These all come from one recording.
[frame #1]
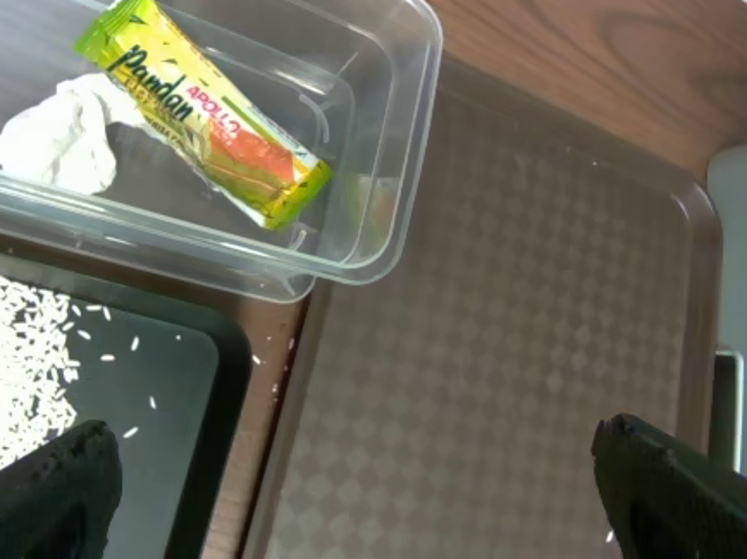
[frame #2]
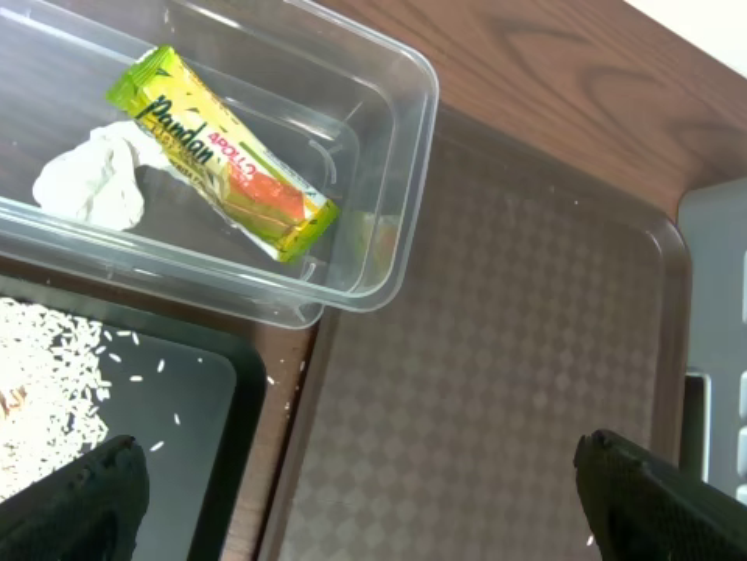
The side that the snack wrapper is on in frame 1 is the left.
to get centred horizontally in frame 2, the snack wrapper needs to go right.
